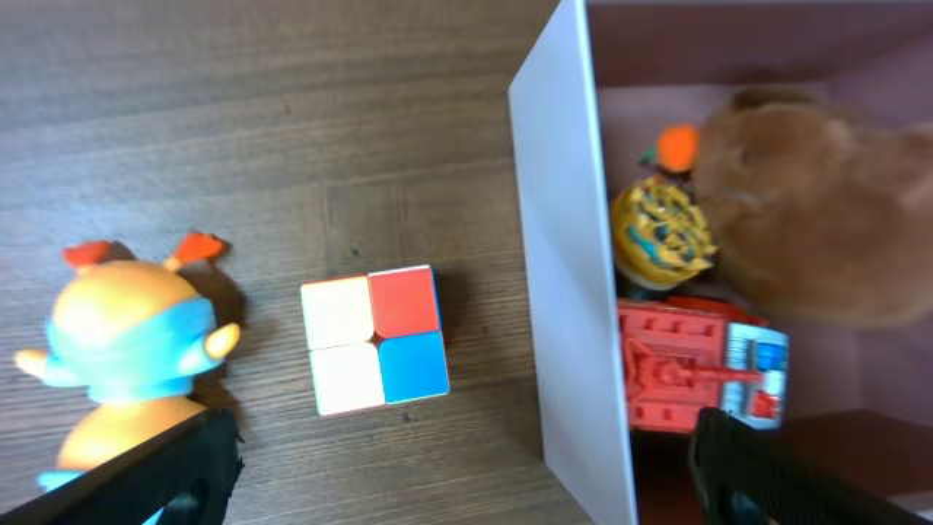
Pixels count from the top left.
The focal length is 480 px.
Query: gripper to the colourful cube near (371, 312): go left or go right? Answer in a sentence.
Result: The colourful cube near (371, 312) is positioned to the gripper's left.
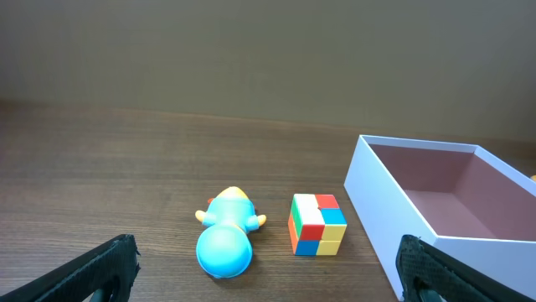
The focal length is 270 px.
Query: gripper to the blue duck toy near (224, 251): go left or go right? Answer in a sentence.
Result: The blue duck toy near (224, 251) is positioned to the gripper's left.
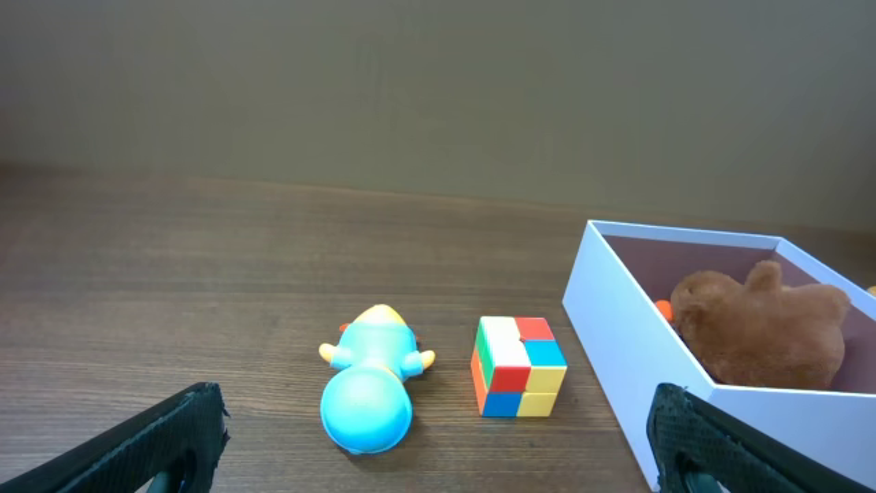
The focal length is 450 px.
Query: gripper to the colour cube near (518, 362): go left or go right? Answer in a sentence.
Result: The colour cube near (518, 362) is positioned to the gripper's right.
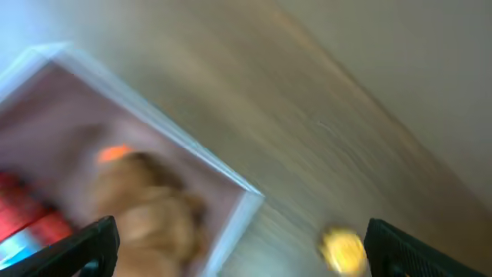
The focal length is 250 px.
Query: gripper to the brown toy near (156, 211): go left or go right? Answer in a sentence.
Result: The brown toy near (156, 211) is positioned to the gripper's left.
